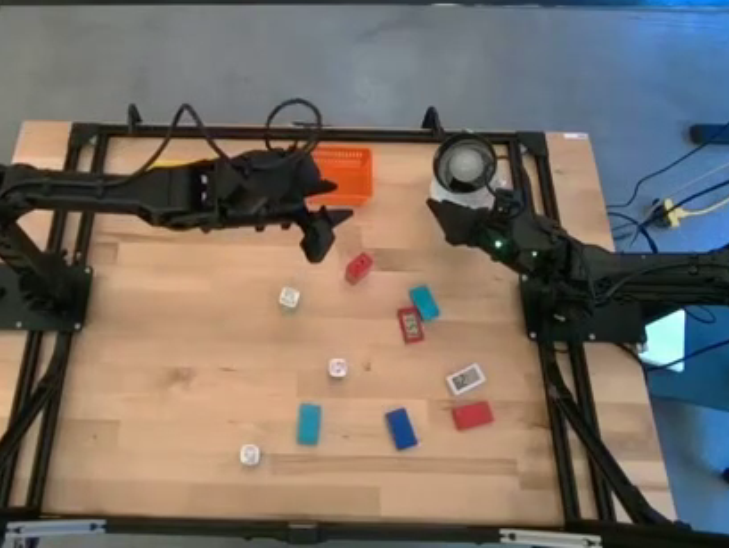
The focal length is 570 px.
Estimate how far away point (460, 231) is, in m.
0.88
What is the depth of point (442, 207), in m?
0.94
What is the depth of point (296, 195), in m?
0.74
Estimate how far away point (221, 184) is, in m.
0.67
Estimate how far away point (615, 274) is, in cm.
82.8
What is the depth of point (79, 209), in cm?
68.2
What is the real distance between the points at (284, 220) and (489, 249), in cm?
36.6
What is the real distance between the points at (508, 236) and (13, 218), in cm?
71.3
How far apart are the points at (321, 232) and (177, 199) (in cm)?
18.6
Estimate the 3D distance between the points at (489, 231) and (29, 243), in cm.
70.8
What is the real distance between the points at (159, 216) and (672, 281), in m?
0.71
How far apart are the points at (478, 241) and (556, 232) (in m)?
0.14
